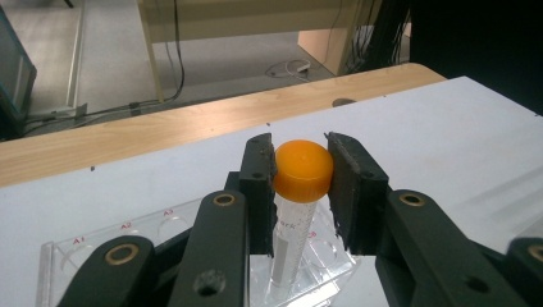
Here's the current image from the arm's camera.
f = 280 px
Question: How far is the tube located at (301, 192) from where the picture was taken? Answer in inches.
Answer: 3.3 inches

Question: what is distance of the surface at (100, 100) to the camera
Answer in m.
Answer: 1.505 meters

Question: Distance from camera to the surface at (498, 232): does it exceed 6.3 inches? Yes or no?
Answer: Yes

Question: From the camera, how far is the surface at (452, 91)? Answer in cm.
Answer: 45.3 centimeters

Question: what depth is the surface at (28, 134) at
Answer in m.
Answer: 1.232 meters

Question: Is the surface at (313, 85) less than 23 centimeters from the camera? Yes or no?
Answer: No

